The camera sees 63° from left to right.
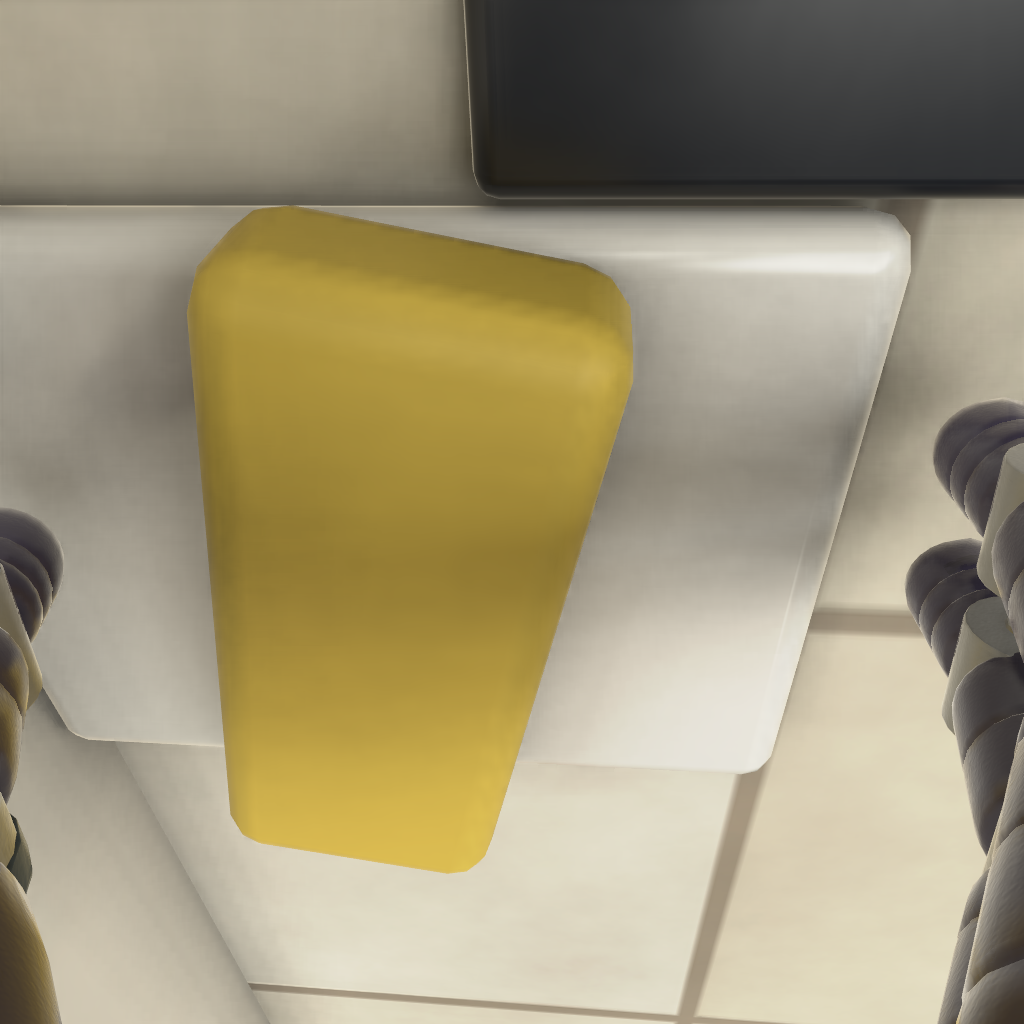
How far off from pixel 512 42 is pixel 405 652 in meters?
0.09

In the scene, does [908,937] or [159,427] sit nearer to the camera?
[159,427]

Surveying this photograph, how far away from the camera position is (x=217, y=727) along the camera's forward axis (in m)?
0.19

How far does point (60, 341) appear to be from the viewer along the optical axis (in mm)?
131

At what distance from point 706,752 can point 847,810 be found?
0.209 feet

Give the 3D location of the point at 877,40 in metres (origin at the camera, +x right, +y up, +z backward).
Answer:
(0.045, 0.057, -0.102)

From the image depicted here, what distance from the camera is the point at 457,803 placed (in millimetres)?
155

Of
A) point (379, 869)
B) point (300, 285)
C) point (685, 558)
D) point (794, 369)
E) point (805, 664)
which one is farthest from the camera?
point (379, 869)

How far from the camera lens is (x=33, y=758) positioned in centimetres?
19.4

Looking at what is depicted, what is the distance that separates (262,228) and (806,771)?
182mm

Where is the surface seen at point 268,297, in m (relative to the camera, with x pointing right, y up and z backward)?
(-0.027, 0.024, -0.095)

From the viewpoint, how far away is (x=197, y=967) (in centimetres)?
28.4

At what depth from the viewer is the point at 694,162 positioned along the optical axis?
11.3 cm

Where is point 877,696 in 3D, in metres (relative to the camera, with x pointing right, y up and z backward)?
(0.083, -0.042, -0.192)

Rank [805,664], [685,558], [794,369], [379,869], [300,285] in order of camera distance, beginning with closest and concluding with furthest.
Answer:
[300,285] → [794,369] → [685,558] → [805,664] → [379,869]

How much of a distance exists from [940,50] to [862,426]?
52mm

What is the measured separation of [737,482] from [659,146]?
2.12 inches

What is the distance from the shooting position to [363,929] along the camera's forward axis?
0.29m

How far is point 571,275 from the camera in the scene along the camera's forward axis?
106 mm

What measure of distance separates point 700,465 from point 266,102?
0.09 meters

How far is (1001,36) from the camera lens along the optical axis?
10.1cm

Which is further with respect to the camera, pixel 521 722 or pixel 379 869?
pixel 379 869
